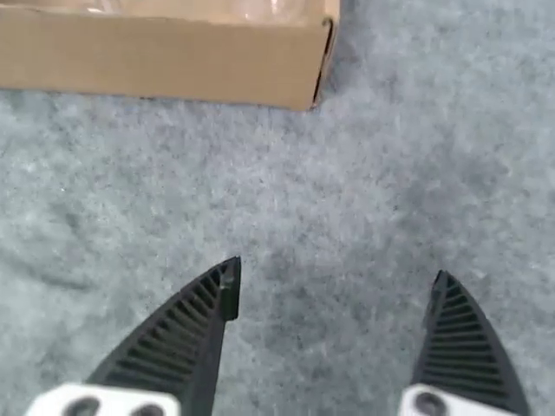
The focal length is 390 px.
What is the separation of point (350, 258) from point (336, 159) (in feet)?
0.15

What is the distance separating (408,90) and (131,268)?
0.497 ft

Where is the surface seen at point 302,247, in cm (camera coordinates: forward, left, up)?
(16.6, -0.7, -1.6)

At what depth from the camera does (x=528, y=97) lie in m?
0.19

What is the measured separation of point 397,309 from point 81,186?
0.14 m

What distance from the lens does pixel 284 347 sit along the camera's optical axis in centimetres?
15.3

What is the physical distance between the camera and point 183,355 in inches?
3.72

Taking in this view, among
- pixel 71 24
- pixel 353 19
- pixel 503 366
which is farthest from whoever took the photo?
pixel 353 19

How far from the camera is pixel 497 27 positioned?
20.7 centimetres

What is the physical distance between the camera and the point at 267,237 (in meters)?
0.17

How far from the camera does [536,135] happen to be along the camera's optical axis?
187 millimetres

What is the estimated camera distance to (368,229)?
16.9cm

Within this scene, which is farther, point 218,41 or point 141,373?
point 218,41

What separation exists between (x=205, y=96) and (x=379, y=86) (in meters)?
0.09

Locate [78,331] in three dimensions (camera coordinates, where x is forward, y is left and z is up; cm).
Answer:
(15.2, 8.0, -4.7)

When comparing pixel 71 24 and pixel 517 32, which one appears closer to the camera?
pixel 71 24

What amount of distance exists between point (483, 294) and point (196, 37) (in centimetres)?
15.5

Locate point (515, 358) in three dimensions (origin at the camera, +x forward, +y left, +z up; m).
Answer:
(0.156, -0.091, -0.059)

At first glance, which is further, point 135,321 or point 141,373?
point 135,321

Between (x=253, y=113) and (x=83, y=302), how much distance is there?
10.9 centimetres

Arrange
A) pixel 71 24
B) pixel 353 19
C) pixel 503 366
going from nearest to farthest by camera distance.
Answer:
pixel 503 366, pixel 71 24, pixel 353 19

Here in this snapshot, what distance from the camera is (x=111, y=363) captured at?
90mm

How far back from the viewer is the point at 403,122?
0.613ft
